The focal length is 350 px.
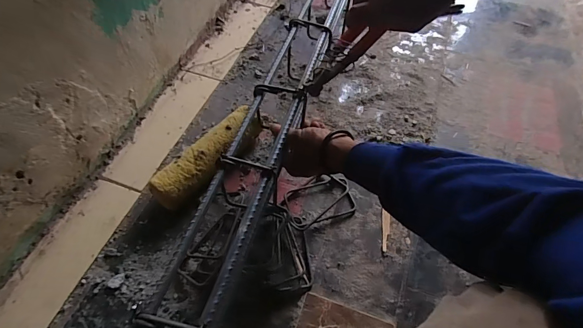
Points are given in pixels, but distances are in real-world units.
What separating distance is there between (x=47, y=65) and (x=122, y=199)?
235mm

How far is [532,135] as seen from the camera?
28.67 inches

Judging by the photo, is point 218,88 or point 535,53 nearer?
point 218,88

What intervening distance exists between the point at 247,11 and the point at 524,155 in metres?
0.746

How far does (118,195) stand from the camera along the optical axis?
0.605m

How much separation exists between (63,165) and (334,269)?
1.516 ft

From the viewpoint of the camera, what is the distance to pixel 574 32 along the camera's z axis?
938mm

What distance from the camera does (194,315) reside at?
49.7 centimetres

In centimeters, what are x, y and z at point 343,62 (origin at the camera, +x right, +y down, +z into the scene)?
(6.4, -12.5, 42.7)

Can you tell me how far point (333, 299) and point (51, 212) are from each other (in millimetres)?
475

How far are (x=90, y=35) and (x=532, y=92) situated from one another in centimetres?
89.9

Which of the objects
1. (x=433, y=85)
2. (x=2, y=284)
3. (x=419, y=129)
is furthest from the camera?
(x=433, y=85)

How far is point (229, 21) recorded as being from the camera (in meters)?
0.908

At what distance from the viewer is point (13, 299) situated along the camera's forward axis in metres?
0.507

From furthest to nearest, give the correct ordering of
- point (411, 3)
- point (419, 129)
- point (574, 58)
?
point (574, 58) → point (419, 129) → point (411, 3)

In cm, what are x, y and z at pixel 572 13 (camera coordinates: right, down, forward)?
(81.6, -43.6, 101.4)

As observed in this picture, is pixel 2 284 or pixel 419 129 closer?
pixel 2 284

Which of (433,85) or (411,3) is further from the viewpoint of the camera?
(433,85)

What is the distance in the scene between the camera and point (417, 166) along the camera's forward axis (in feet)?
1.144

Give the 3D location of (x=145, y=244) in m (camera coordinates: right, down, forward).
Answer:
(-0.233, 0.128, 0.558)

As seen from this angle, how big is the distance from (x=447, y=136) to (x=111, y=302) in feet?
2.178

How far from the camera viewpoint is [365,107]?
744 mm

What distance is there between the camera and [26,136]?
475mm
